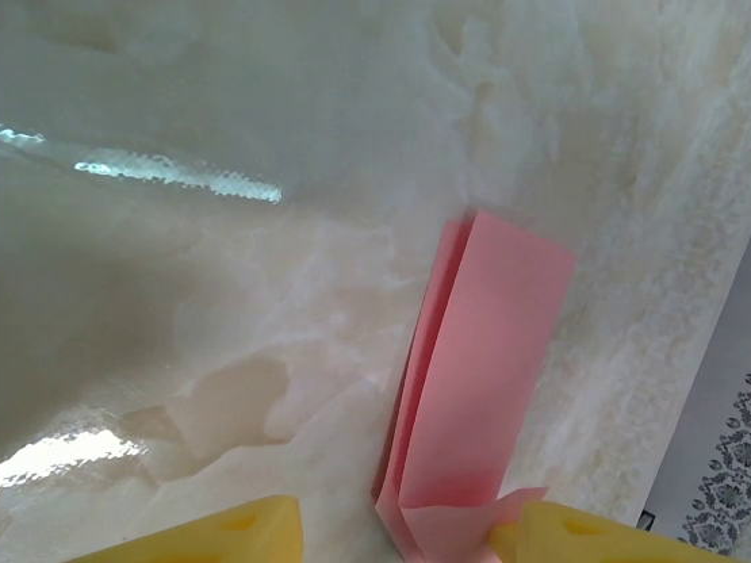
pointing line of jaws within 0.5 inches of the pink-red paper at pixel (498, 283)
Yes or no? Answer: No
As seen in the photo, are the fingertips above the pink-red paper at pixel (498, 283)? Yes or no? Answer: No
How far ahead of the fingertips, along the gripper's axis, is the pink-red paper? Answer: ~4.4 inches
